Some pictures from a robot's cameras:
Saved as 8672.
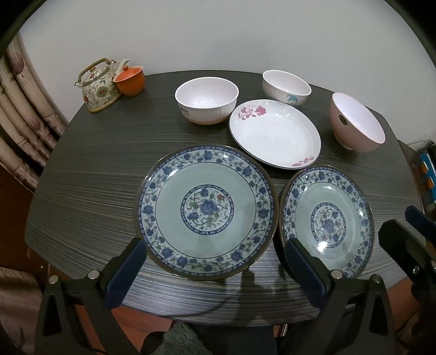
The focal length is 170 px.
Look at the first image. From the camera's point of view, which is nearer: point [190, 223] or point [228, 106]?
point [190, 223]
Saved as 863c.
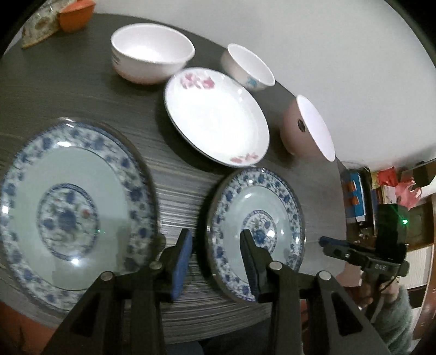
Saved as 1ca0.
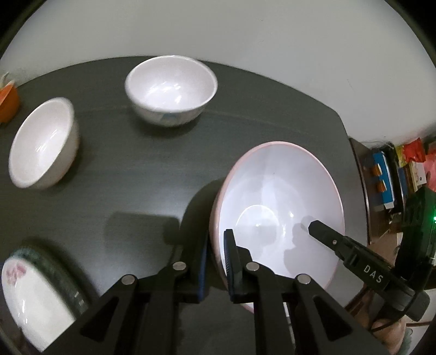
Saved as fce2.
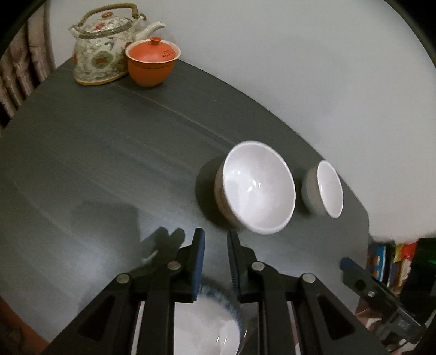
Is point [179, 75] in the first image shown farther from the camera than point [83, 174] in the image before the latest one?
yes
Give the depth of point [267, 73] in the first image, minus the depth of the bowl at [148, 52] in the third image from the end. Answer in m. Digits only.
0.138
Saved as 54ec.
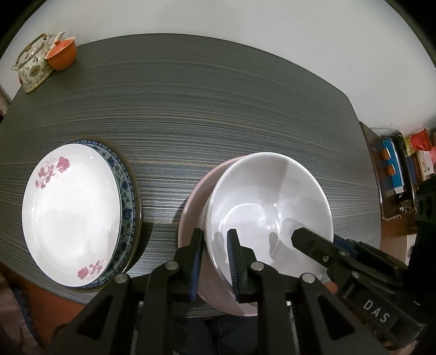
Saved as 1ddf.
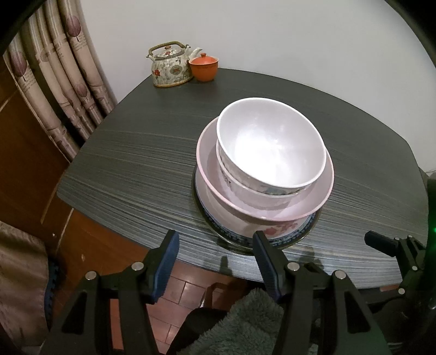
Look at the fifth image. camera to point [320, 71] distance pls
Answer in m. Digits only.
0.355
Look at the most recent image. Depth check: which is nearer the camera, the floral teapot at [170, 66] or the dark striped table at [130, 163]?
dark striped table
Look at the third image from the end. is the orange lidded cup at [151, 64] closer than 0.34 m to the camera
yes
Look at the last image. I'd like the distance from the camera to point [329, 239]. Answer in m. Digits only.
0.176
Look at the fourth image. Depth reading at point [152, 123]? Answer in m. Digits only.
0.195
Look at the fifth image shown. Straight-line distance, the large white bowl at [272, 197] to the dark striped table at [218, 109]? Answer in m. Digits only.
0.144
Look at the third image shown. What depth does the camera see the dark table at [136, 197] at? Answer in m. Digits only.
0.168
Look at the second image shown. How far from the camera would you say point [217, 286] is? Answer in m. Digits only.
0.194
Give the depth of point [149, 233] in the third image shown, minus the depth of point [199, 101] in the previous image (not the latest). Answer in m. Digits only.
-0.053
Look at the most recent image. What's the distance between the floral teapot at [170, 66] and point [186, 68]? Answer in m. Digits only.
0.045
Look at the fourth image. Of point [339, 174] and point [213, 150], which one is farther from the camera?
point [339, 174]
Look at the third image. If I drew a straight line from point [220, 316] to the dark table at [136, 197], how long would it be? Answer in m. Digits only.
0.168
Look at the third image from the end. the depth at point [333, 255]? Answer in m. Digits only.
0.274
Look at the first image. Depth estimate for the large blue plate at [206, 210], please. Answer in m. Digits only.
0.229
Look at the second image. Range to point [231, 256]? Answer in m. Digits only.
0.206
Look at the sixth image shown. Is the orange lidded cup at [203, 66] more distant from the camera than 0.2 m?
yes
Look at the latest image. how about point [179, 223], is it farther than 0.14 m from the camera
yes
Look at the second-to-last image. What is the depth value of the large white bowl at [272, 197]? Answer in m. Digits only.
0.155
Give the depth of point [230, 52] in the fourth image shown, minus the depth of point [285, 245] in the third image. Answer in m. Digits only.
0.029
